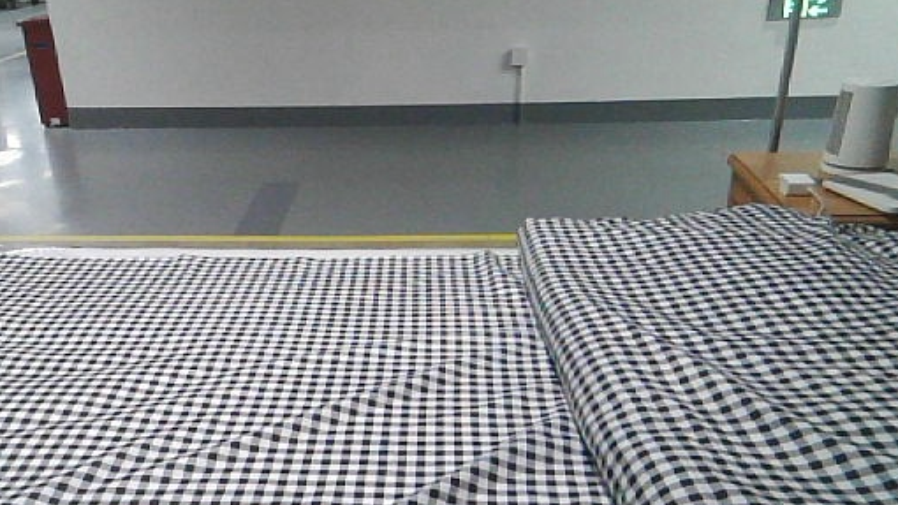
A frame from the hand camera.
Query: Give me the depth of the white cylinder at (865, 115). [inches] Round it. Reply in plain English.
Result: The distance from the camera to the white cylinder at (865, 115) is 71 inches.
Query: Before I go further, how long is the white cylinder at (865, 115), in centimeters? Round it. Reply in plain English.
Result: In real life, the white cylinder at (865, 115) is about 17 centimeters long.
